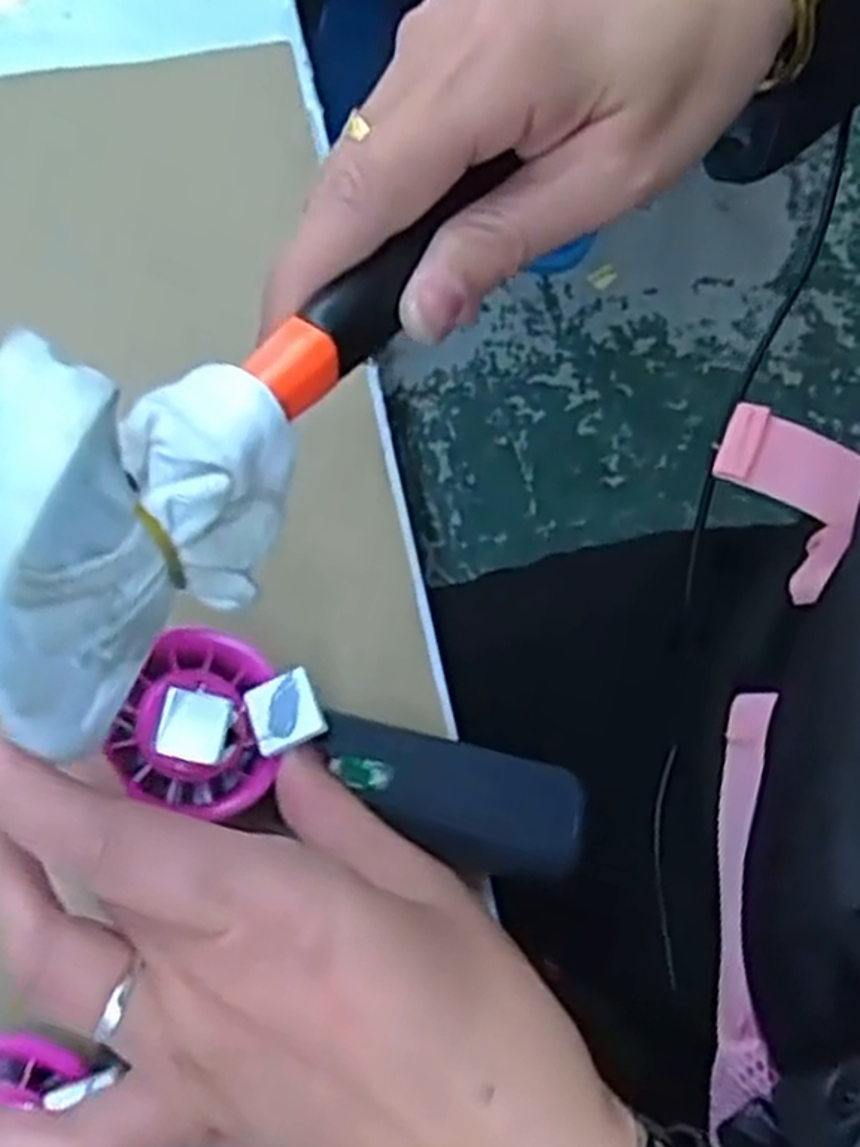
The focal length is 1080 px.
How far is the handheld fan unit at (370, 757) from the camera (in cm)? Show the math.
Edge pixels: (130, 693), (571, 872)
True size ≈ 14.5 cm
Size in the image = √((571 - 130)² + (872 - 693)²) = 476 px
Depth = focal length · true size / size in the image = 1080 · 14.5 / 476 = 32.9 cm
